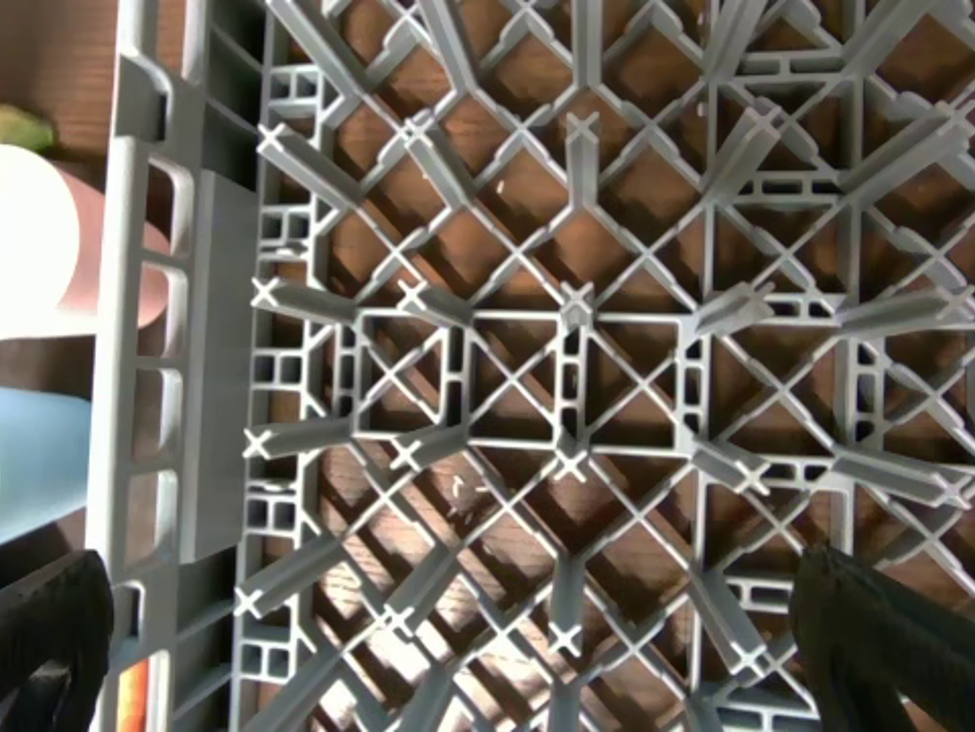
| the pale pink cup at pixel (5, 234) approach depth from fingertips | 18.1 cm |
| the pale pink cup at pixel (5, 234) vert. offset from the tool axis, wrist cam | Up 1.0 cm |
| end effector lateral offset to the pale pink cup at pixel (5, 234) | Left 17.8 cm |
